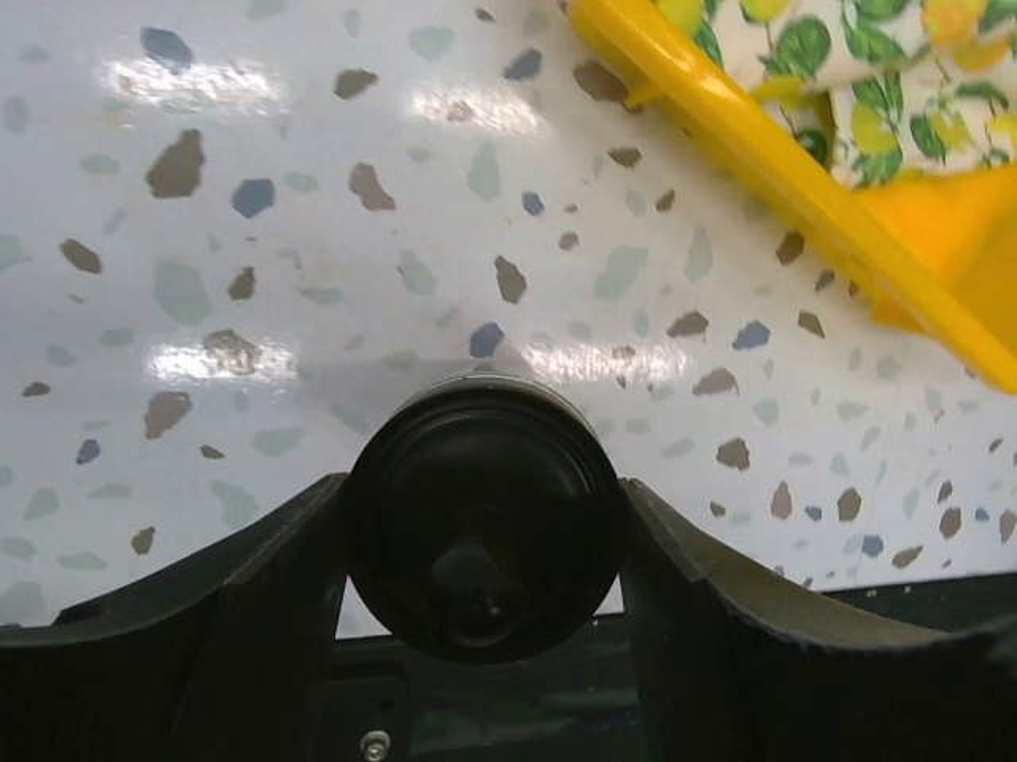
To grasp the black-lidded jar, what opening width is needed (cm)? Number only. 6.0
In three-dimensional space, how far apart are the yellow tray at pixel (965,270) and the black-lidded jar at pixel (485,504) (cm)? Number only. 28.3
